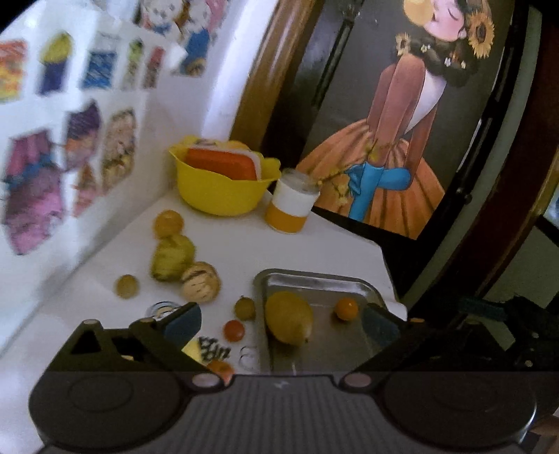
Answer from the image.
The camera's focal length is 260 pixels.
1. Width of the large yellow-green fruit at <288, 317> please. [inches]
2.3 inches
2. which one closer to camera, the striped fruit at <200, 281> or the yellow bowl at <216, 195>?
the striped fruit
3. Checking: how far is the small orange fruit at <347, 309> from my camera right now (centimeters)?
34.3 centimeters
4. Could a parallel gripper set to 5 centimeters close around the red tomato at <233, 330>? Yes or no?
yes
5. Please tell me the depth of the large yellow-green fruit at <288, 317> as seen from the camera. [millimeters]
278 millimeters
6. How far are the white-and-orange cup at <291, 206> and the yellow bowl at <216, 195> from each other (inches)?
5.4 inches
